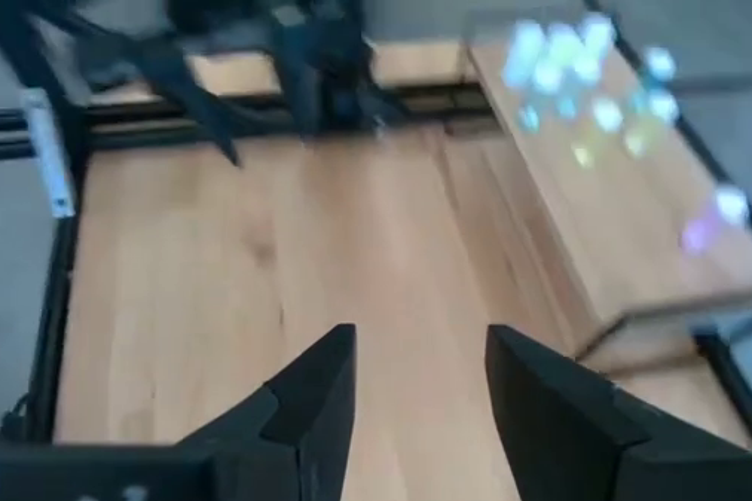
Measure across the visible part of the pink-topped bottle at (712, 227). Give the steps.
Real size ≈ 7.1 cm
Edges: (692, 253), (742, 192)
Size in the image = sqrt((742 - 692)^2 + (253 - 192)^2) = 79 px
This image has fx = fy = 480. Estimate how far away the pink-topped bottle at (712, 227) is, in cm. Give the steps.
Depth = focal length * real size / size in the image = 480 * 7.1 / 79 = 43.1 cm
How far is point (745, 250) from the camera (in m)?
0.464
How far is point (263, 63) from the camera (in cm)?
78.1
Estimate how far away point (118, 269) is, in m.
0.569
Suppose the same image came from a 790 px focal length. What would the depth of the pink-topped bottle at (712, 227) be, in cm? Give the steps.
Depth = focal length * real size / size in the image = 790 * 7.1 / 79 = 71.0 cm
